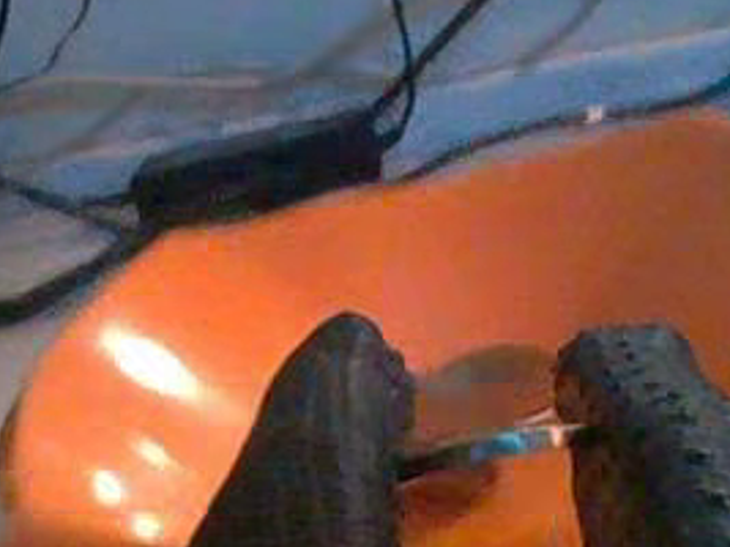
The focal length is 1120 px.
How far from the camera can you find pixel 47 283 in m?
0.515

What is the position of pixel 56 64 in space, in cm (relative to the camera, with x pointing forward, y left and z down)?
(62.7, 17.1, -11.5)

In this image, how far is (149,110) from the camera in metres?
0.630

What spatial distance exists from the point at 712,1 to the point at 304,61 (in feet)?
0.702

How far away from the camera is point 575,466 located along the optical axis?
9.7 cm

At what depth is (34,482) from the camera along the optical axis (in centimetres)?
22.2

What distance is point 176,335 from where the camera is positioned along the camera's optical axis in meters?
0.270

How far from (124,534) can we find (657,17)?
1.475 feet

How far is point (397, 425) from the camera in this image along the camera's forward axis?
0.095 m

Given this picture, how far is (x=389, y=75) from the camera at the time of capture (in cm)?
60.0

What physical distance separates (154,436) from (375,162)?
13.96 inches

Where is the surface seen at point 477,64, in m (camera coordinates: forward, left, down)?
(0.597, -0.059, -0.110)

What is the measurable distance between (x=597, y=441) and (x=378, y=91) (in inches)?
20.75

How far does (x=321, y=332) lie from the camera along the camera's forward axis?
0.337ft

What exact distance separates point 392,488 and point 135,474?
6.45 inches

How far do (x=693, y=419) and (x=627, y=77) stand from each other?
0.526 meters

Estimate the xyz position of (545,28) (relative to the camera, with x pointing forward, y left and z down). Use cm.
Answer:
(58.7, -9.4, -12.7)

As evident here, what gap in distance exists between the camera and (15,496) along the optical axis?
0.721ft
